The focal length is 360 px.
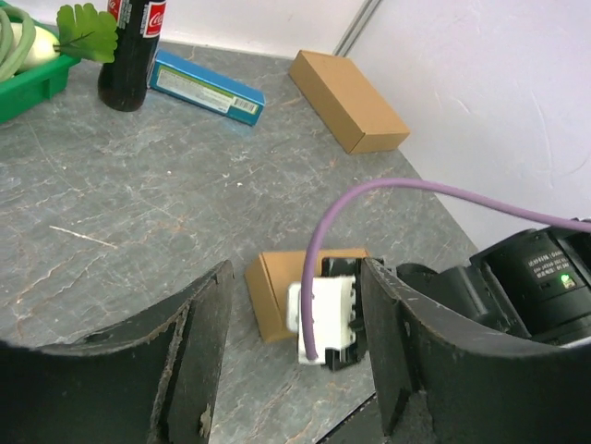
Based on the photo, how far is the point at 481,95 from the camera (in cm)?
78.3

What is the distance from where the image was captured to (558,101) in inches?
27.08

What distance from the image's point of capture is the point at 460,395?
0.059 metres

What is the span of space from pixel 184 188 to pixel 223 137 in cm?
14.3

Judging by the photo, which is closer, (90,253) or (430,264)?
(90,253)

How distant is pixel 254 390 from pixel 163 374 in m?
0.352

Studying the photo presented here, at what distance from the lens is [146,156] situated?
50.3 cm

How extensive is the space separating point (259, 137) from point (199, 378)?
0.590 metres

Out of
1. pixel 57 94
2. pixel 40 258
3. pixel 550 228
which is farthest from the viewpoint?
pixel 57 94

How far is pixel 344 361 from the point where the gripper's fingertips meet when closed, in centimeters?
20.6

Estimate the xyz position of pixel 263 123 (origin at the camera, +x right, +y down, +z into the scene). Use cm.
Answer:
(-7.1, -18.8, 68.5)

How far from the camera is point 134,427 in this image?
0.217ft

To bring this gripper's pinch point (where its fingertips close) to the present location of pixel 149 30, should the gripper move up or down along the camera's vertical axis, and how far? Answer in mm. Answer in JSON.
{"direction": "up", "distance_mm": 259}

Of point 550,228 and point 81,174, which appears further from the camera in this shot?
point 81,174

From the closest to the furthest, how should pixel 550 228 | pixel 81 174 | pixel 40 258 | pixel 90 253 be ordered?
1. pixel 550 228
2. pixel 40 258
3. pixel 90 253
4. pixel 81 174

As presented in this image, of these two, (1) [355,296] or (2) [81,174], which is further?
(2) [81,174]

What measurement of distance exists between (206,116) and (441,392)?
2.032 ft

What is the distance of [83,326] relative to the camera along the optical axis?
0.347m

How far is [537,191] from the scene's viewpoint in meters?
0.741

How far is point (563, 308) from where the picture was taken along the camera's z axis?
247mm

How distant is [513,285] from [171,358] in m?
0.270

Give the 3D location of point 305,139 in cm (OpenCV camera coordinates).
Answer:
(0.8, -16.7, 72.2)

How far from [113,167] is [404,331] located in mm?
473

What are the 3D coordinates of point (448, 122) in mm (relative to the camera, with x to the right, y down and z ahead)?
(344, -234, 842)

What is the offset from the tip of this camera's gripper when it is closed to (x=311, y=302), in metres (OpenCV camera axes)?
(0.011, 0.042, 0.135)

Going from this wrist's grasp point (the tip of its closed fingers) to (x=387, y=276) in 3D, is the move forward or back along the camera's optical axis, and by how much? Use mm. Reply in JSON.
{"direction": "back", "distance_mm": 25}

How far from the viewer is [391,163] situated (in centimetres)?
84.3
